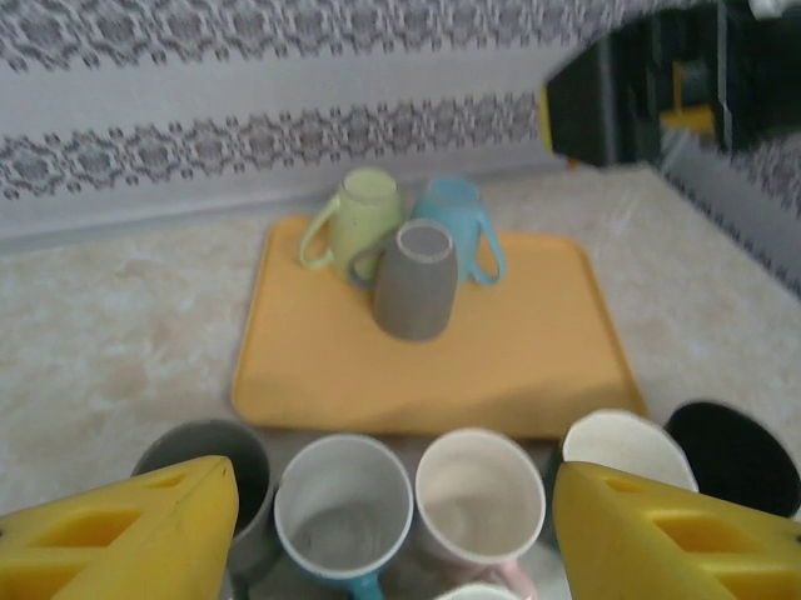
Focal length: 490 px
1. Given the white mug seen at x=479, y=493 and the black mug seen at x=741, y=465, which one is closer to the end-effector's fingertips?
white mug
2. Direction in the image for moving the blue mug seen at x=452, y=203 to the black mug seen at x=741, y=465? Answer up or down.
down
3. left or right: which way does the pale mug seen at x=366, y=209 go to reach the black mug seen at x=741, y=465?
right
